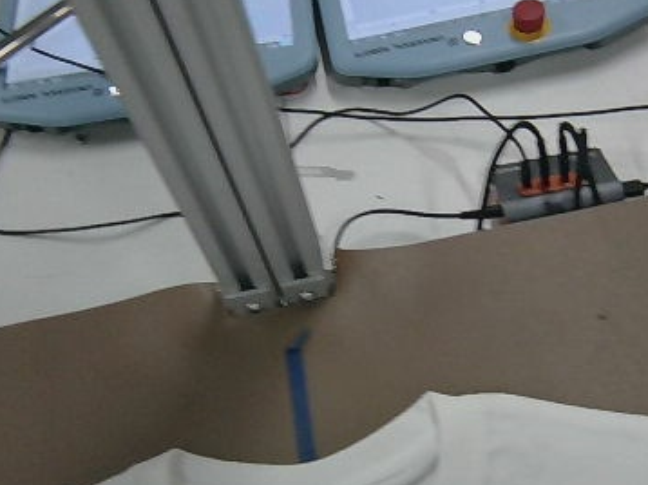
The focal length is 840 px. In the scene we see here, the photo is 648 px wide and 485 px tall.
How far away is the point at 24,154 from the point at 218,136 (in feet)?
1.441

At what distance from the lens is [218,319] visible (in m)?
0.529

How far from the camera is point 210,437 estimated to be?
483 millimetres

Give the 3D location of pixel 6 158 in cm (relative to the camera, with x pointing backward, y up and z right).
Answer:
(-79.6, 7.4, -28.1)

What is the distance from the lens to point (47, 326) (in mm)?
551

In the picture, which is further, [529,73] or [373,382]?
[529,73]

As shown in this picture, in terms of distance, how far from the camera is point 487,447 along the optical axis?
447 mm

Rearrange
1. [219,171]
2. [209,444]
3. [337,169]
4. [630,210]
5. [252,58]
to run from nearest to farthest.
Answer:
[252,58] < [219,171] < [209,444] < [630,210] < [337,169]

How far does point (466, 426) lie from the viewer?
456mm

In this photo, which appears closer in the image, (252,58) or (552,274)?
(252,58)

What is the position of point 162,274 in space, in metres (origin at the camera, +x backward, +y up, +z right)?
(-0.694, -0.026, -0.129)

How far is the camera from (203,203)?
1.474 ft

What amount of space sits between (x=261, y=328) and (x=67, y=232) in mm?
284

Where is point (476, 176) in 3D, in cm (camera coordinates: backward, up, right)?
(-69.0, 5.5, 12.7)

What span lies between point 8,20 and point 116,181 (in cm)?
21.5

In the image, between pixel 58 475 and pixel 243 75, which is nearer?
pixel 243 75

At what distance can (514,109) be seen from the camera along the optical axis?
2.371 ft

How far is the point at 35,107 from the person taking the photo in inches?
30.68

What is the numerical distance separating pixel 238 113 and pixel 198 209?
0.067 m

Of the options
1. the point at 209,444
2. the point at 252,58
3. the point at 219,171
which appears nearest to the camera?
the point at 252,58

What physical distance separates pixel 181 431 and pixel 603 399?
24.2 centimetres

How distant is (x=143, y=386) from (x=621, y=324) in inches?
11.27

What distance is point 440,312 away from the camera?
0.502m
